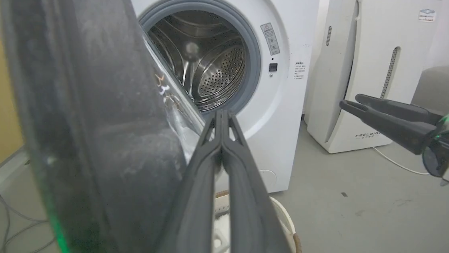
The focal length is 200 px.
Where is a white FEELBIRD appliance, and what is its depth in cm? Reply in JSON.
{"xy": [371, 65], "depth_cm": 70.9}
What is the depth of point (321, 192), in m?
0.720
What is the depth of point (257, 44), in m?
0.484
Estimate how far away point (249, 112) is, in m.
0.559
